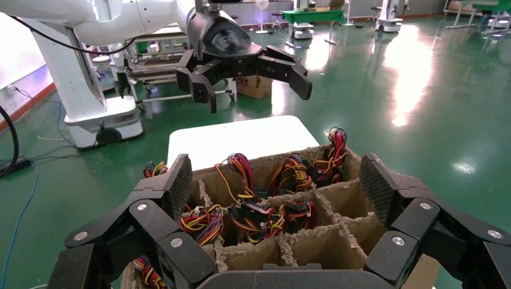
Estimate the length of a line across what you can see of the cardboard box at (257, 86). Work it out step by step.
Actual size ≈ 43.8 cm
Endpoints: (236, 86), (271, 86)
Size in the image = 271 − 236 = 35 px
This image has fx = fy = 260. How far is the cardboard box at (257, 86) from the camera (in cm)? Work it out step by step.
Distance from the camera = focal length × actual size / size in the image = 260 × 43.8 / 35 = 325.4 cm
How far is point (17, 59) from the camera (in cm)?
319.2
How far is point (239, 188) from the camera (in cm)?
49.0
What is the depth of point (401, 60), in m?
4.287
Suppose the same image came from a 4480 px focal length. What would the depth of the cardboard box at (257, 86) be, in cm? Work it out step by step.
Distance from the camera = focal length × actual size / size in the image = 4480 × 43.8 / 35 = 5606.4 cm
